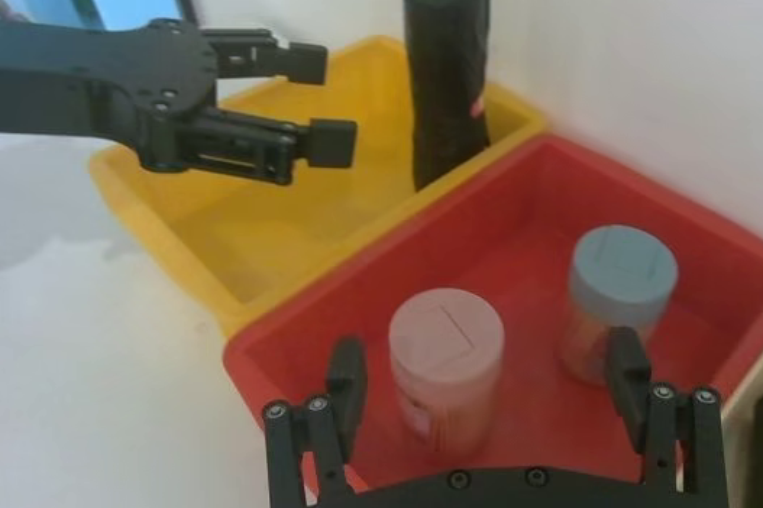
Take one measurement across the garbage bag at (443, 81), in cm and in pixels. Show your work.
Physical span ≈ 4.3 cm
Edge pixels: (410, 81), (484, 81)
Apparent span = 484 - 410 = 74 px
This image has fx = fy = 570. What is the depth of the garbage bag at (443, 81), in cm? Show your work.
Distance = focal length · physical span / apparent span = 570 · 4.3 / 74 = 33.1 cm
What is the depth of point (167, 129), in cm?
19.4
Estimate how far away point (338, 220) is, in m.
0.410
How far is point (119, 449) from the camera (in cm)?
29.1
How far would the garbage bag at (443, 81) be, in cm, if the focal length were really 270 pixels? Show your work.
Distance = focal length · physical span / apparent span = 270 · 4.3 / 74 = 15.7 cm
